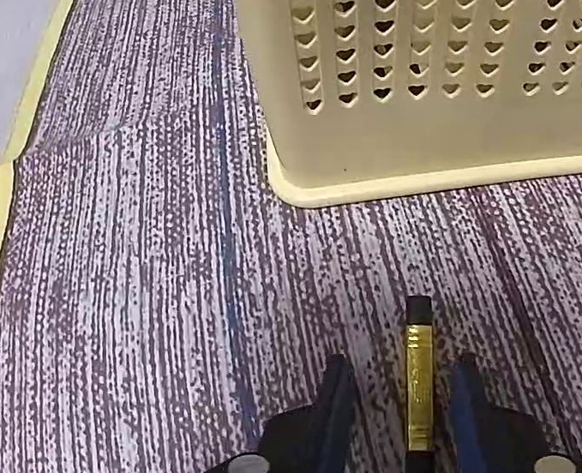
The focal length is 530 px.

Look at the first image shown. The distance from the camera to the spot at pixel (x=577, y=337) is 123 mm.
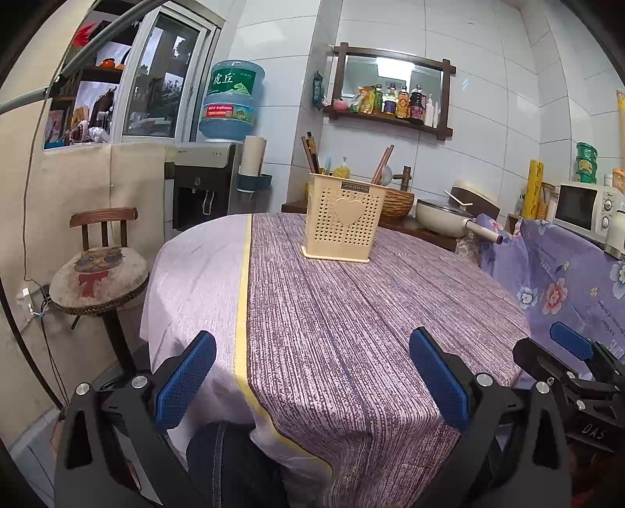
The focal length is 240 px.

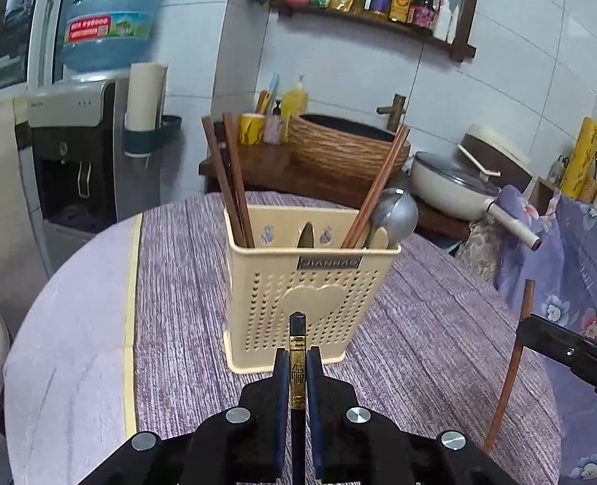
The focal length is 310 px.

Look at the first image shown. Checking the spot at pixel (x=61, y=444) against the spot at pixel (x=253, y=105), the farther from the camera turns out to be the spot at pixel (x=253, y=105).
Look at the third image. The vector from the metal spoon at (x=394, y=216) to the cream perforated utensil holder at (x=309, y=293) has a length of 92 mm.
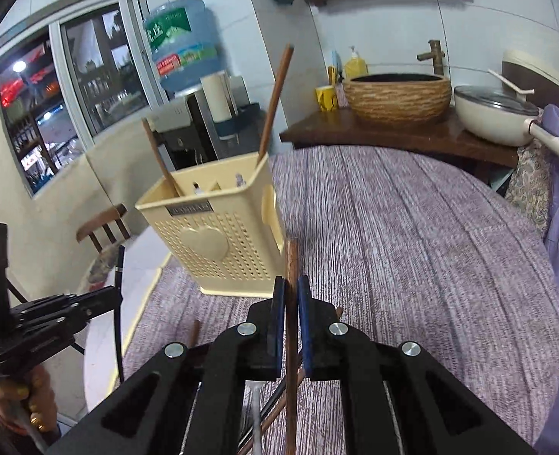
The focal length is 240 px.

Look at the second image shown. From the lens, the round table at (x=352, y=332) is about 251 mm away.
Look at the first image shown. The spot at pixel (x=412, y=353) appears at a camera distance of 123 mm.
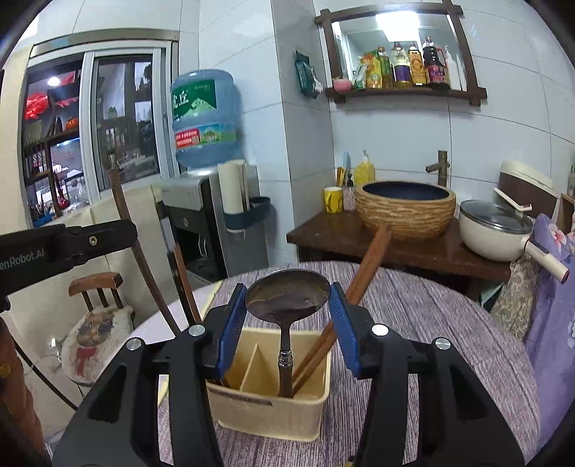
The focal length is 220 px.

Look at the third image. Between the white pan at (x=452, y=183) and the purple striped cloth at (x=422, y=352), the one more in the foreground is the purple striped cloth.
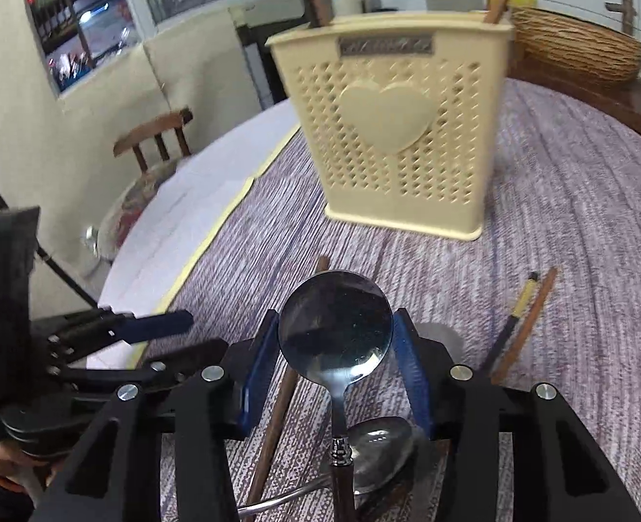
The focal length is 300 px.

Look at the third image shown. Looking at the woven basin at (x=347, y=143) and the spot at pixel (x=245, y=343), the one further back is the woven basin at (x=347, y=143).
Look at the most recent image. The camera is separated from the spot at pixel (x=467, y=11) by 612 mm.
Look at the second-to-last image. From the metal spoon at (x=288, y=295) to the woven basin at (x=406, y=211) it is 571 mm.
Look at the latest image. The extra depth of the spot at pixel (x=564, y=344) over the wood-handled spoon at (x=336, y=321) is 25 mm.
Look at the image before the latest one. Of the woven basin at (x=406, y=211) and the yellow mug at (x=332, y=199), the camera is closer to the woven basin.
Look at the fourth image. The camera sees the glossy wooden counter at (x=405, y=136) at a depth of 538 mm.
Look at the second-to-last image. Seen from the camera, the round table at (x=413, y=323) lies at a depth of 337 mm.
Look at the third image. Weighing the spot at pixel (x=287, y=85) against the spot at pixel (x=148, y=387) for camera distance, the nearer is the spot at pixel (x=148, y=387).
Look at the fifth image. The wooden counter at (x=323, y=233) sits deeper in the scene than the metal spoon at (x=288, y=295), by 667 mm.
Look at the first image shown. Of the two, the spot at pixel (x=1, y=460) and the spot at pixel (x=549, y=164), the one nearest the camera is the spot at pixel (x=1, y=460).
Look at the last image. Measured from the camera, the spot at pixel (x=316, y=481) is 129 mm away.
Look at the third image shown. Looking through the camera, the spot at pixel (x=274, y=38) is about 995 mm away.
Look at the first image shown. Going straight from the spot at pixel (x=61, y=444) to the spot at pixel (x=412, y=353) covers 100 mm.
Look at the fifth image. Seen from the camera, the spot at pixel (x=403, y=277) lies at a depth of 476 mm.
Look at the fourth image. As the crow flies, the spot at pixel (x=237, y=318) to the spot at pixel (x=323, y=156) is 422 mm.
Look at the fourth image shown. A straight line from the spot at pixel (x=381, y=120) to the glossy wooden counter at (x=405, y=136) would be 109 mm long.
